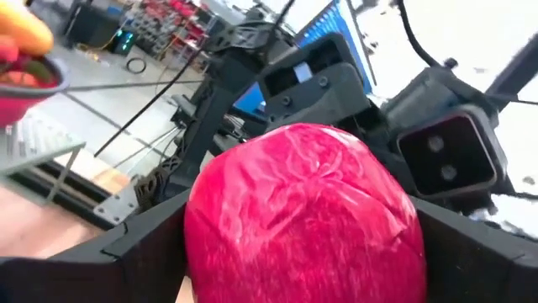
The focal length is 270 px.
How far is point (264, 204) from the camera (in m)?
0.073
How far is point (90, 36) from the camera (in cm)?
367.9
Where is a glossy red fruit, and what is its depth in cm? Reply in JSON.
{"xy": [303, 235], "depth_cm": 6.9}
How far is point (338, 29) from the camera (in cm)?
75.2
